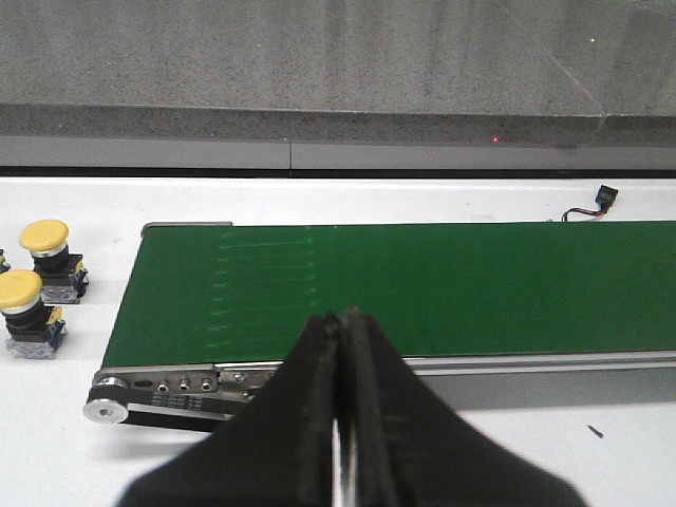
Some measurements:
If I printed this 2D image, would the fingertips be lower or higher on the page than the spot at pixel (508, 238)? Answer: lower
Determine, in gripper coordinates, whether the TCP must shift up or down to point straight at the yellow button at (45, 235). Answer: down
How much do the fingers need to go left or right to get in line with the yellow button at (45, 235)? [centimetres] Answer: 24.0 to the left
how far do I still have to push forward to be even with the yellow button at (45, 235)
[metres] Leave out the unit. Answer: 0.316
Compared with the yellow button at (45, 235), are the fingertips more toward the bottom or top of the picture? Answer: bottom
